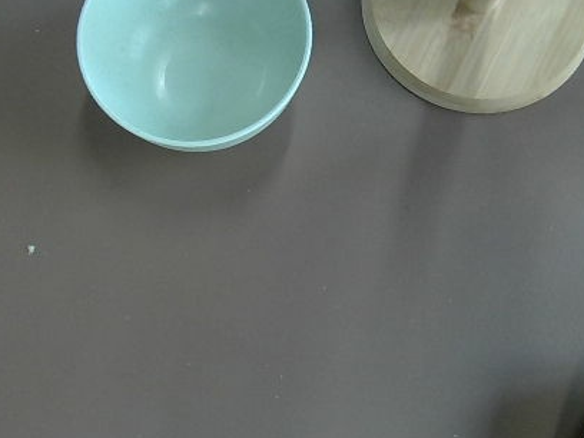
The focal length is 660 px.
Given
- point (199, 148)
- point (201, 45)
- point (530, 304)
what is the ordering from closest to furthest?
point (199, 148) → point (530, 304) → point (201, 45)

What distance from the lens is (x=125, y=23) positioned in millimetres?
409

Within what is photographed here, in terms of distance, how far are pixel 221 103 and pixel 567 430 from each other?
287mm

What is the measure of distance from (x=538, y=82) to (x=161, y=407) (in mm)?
308

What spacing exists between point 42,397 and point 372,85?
283 millimetres

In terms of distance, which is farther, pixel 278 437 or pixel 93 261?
pixel 93 261

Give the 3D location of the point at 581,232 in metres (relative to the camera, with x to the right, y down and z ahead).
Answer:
(0.179, 0.008, 0.410)

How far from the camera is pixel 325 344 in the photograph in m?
0.397

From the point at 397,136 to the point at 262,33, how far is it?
0.107 m

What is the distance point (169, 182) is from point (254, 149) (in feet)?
0.190

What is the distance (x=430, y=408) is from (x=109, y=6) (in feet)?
1.002

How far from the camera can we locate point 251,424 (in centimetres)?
38.7

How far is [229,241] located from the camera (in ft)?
1.352

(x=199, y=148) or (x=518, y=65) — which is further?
(x=518, y=65)

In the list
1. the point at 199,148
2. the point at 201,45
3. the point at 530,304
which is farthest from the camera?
the point at 201,45

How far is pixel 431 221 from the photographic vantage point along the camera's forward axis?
16.27 inches

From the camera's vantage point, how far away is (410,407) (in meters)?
0.388

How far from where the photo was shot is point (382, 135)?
42.6 centimetres

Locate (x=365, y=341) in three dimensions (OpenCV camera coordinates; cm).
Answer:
(4.4, 7.4, 39.7)

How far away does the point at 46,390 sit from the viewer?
39.3 centimetres

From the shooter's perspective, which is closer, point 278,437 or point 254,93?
point 278,437

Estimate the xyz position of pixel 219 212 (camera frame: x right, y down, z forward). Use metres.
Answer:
(-0.046, -0.004, 0.416)

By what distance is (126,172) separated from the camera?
42.3 centimetres
